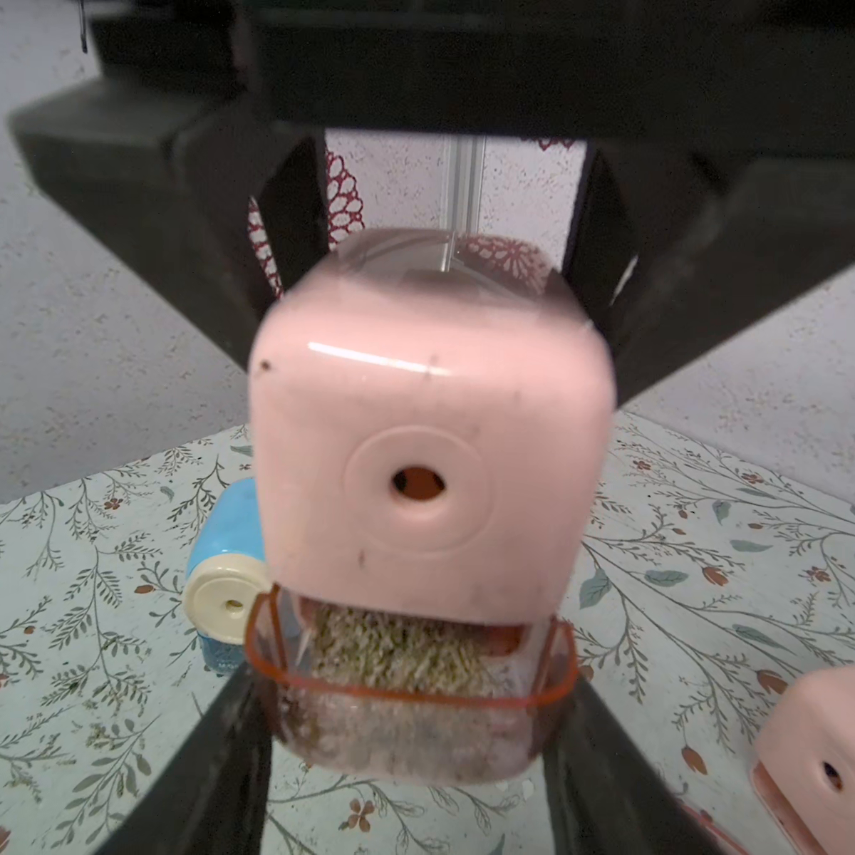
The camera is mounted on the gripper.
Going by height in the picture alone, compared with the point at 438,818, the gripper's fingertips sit higher.
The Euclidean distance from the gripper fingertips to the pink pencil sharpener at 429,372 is 0.067 m.
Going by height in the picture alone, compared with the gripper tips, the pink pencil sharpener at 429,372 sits higher.
